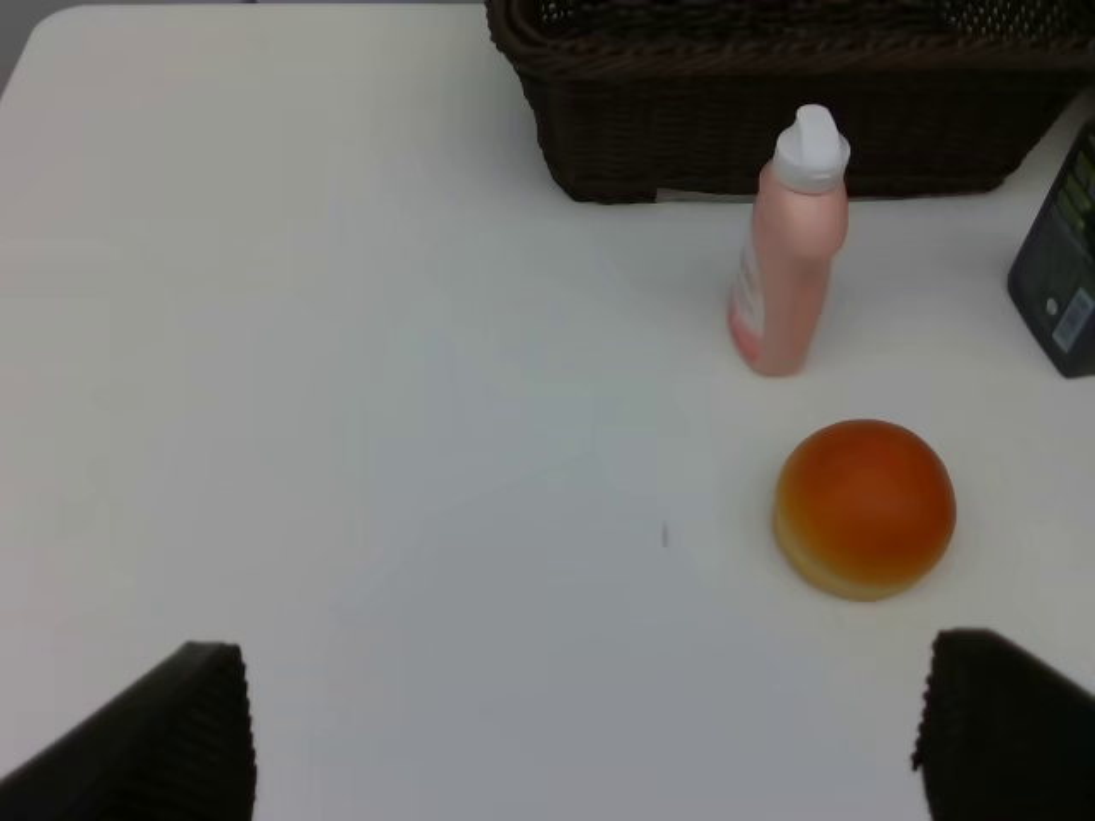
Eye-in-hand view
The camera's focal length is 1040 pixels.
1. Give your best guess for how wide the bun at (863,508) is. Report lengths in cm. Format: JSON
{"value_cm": 6.6}
